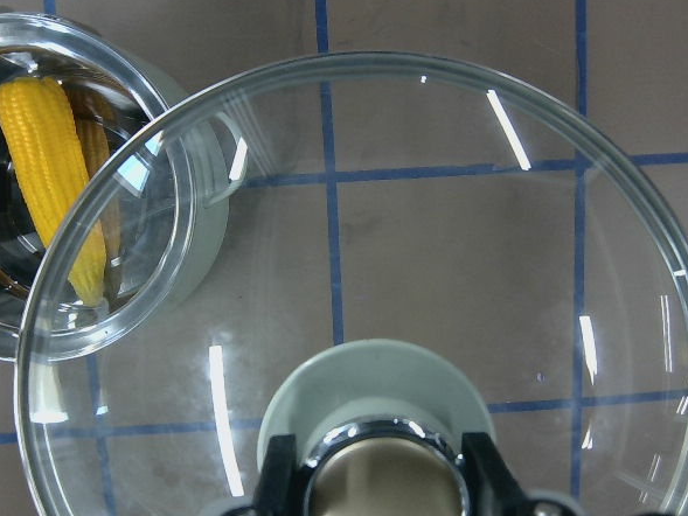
Need depth of point (486, 245) from the camera. (Unit: inches) The z-distance from the camera to point (486, 245) is 20.3 inches.
I'd like the distance from the camera to point (437, 137). (Unit: inches) From where the picture was taken, point (437, 137) is about 19.7 inches away.
From where the camera stands, is point (92, 85) or point (150, 55) closer? Weighing point (92, 85) against point (150, 55) for camera distance, the nearer is point (92, 85).
If I'm looking through this camera, how far away is point (490, 224)? (Unit: inches) The camera is separated from point (490, 224) by 20.2 inches.
Give me the depth of point (322, 153). (Unit: inches) Point (322, 153) is at a depth of 19.7 inches.
